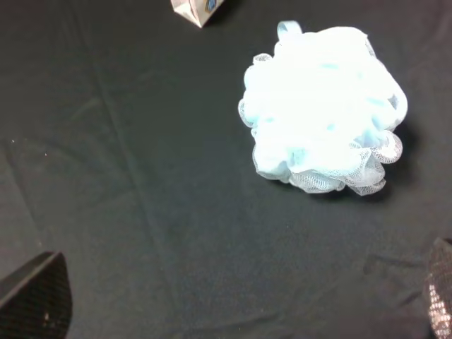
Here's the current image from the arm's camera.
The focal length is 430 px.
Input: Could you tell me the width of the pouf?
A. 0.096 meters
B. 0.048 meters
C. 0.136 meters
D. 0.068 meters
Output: C. 0.136 meters
